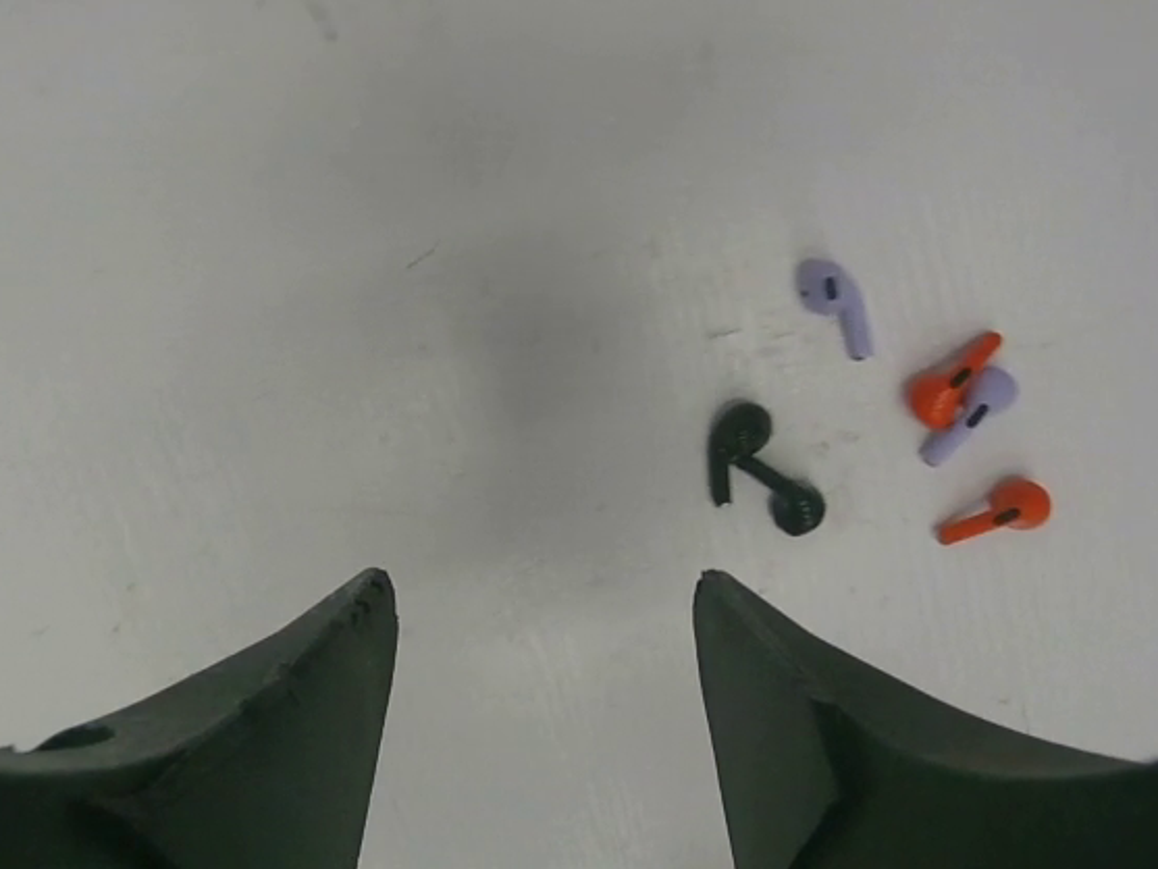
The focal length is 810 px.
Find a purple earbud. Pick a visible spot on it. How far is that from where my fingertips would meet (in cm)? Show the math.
Where the fingertips would meet: pixel (546, 588), depth ≈ 14.9 cm
Purple earbud: pixel (992, 393), depth ≈ 22.8 cm
Forward = object depth − fingertip depth = 22.8 − 14.9 = 7.9 cm
Right of the fingertips ≈ 12.6 cm
Down from the fingertips ≈ -4.6 cm
Distance = √(forward² + right² + down²) = √(7.9² + 12.6² + (-4.6)²) = 15.6 cm
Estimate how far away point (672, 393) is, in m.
0.243
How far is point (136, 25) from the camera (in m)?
0.222
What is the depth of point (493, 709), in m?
0.271
